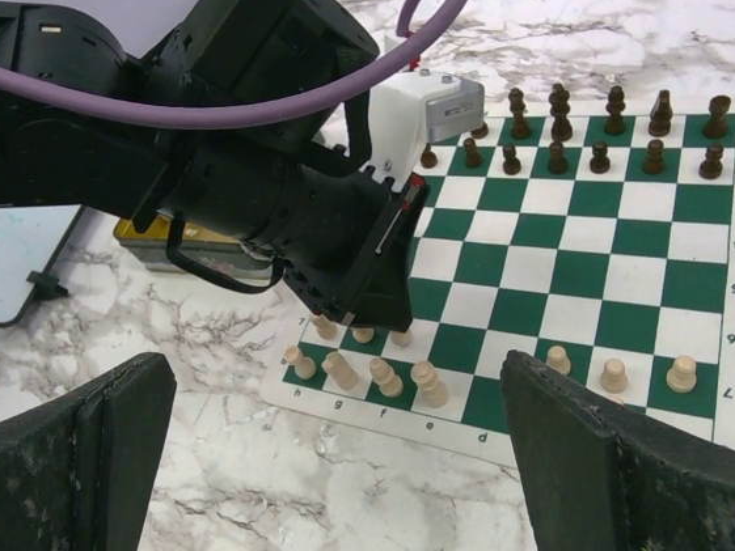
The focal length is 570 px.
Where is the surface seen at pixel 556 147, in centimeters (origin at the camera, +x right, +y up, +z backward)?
(15.3, 10.4, -46.8)

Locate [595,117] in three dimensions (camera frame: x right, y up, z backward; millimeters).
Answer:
(199, 138, -503)

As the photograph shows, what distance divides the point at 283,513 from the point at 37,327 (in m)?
0.372

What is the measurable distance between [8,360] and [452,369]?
47.0cm

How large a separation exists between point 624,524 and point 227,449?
39.8 centimetres

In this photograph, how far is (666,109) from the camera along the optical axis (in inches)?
17.64

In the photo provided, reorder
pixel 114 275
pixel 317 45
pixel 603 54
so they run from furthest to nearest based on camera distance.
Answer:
1. pixel 114 275
2. pixel 603 54
3. pixel 317 45

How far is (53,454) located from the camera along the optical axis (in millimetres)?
90

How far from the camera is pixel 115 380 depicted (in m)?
0.118

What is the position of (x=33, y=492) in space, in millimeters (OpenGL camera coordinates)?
(-51, -33, -84)

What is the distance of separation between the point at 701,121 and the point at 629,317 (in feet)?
0.626

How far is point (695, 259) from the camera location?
0.399 meters

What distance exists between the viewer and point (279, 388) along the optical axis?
451 mm

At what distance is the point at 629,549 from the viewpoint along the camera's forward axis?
80 mm

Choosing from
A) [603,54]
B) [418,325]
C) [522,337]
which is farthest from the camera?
[603,54]

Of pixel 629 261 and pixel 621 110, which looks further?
pixel 621 110

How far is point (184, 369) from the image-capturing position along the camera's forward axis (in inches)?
19.52

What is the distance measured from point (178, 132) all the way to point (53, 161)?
0.169 ft

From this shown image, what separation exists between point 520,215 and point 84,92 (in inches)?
13.72

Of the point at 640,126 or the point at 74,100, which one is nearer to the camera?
the point at 74,100

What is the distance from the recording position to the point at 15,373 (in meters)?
0.566

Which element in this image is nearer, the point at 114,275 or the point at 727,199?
the point at 727,199

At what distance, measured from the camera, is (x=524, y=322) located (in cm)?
41.4
